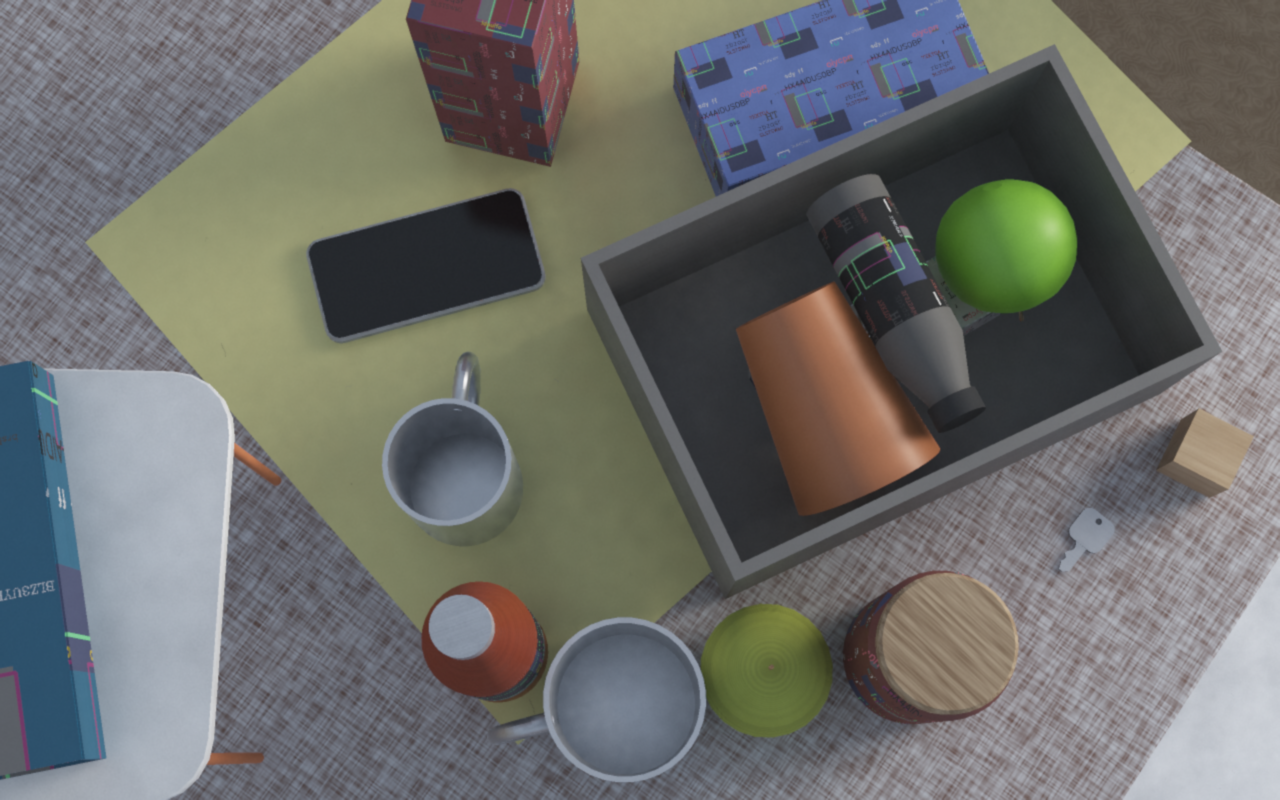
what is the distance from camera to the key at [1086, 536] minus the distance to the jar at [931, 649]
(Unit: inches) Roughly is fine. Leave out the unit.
6
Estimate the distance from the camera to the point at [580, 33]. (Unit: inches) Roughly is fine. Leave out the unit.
45
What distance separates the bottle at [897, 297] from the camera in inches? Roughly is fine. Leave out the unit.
39
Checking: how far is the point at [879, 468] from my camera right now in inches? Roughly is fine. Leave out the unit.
39
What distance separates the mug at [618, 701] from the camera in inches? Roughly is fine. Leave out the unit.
42
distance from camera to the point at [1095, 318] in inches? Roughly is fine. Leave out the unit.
44
